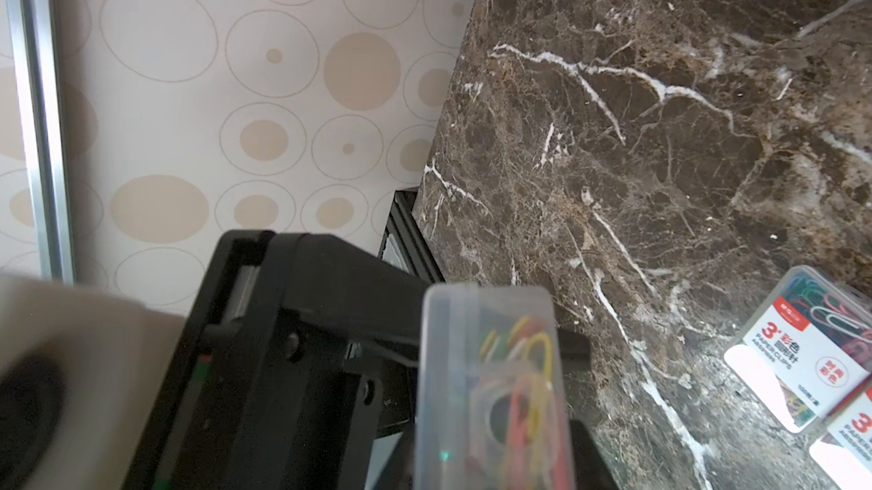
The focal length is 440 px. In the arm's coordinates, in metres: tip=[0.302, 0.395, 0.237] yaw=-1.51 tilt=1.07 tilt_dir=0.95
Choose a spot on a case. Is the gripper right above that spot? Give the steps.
Case: at (495, 451)
Where the gripper would land: (844, 342)
Error right in the picture ≈ 0.023 m, after correcting for the viewing angle (in raw pixels, the point is left of the landing spot)
Error up in the picture ≈ 0.011 m, after correcting for the viewing angle (in raw pixels, the point is below the landing spot)
Picture right, in the arm's axes = (cos(yaw), sin(yaw)) = (cos(-1.51), sin(-1.51)) = (0.061, -0.998)
Picture up, in the arm's axes = (-sin(yaw), cos(yaw)) = (0.998, 0.061)
Move = error right · picture right + error up · picture up = 0.023 · (0.061, -0.998) + 0.011 · (0.998, 0.061) = (0.012, -0.022) m
Goal = tip + move = (0.302, 0.395) + (0.012, -0.022) = (0.314, 0.373) m
Distance to move = √(0.012² + (-0.022)²) = 0.025 m
Lined up (within 0.02 m)? 0.025 ≥ 0.02, so no
